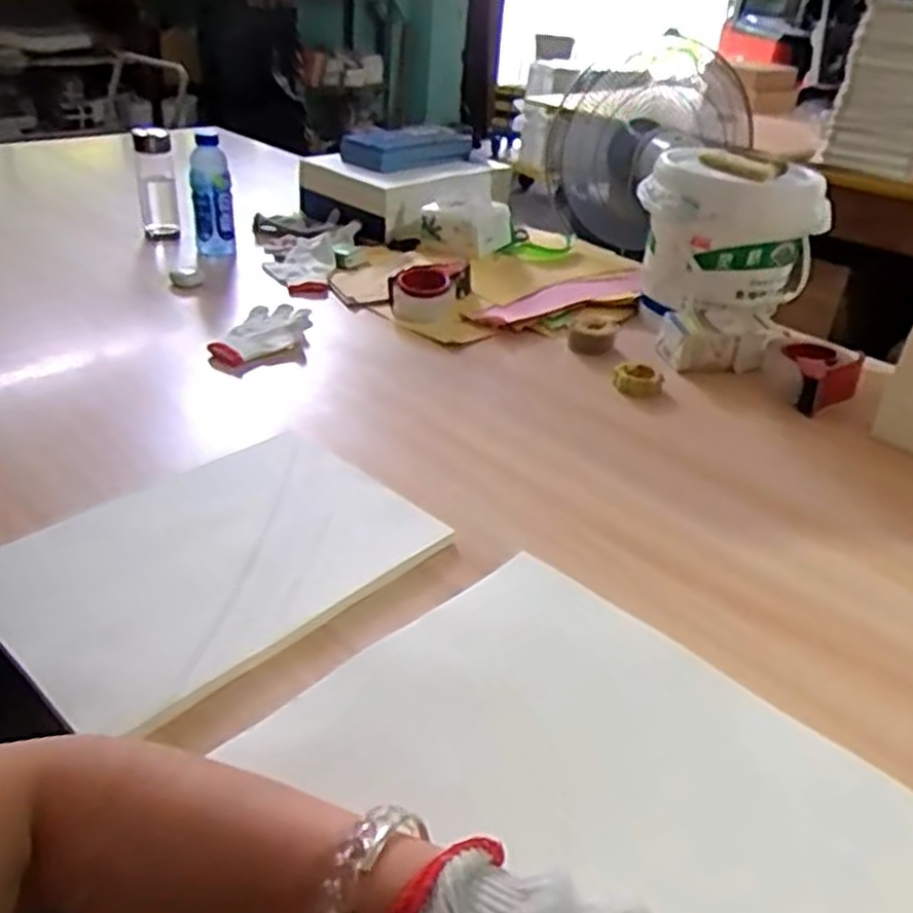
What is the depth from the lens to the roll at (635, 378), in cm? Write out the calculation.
Edges: (613, 380), (664, 380)
Physical size across the view: about 7.1 cm
Size in pixels = 664 - 613 = 51 px
Focal length: about 800 px
Distance = focal length * physical size / size in pixels = 800 * 7.1 / 51 = 111.4 cm
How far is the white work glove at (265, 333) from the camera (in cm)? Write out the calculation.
Edges: (207, 351), (310, 314)
Physical size across the view: about 16.0 cm
Size in pixels = sqrt((310 - 207)^2 + (351 - 314)^2) = 109 px
Distance = focal length * physical size / size in pixels = 800 * 16.0 / 109 = 117.4 cm
